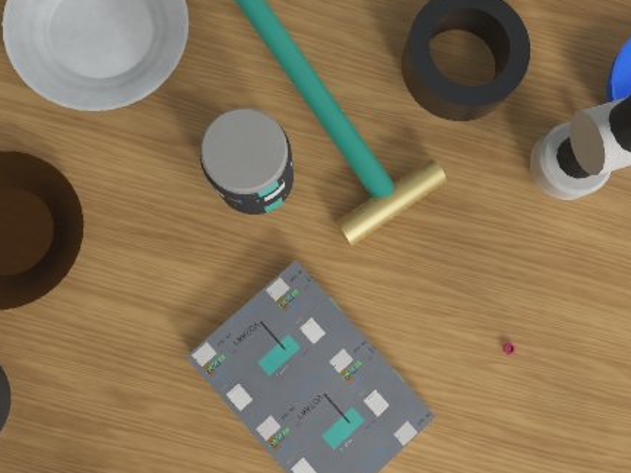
**Does the plate at (0, 229) lie farther from the camera than the surface at (263, 190)?**
Yes.

**What distance separates the book at (311, 389) from the camera? Tell me briefly.**
Estimated at 0.582 m.

**Quick one: depth of the surface at (140, 32)? Tell me briefly.**
Approximately 0.635 m.

**Please tell me the depth of the surface at (465, 114) as seen from the camera. Tell me briefly.**
0.610 m, roughly.

